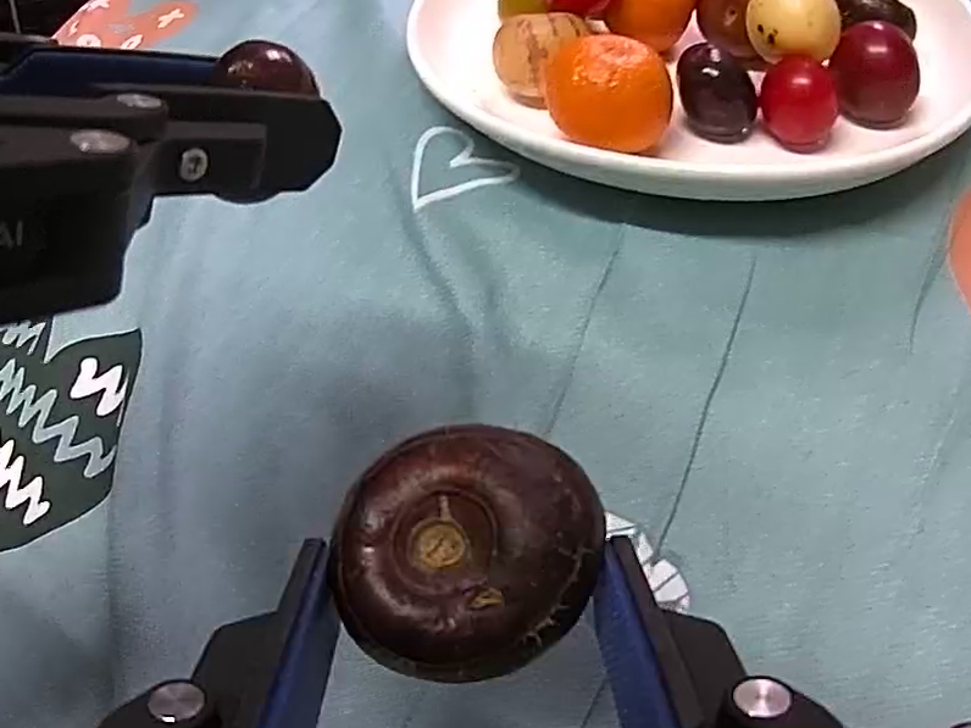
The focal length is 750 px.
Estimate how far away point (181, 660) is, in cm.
19.7
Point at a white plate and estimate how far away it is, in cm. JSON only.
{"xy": [451, 20], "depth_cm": 32.1}
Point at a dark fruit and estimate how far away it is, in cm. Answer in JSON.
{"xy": [471, 532], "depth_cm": 10.9}
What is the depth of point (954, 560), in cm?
17.0
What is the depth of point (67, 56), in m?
0.119
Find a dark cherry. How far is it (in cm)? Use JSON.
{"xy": [254, 64], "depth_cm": 13.3}
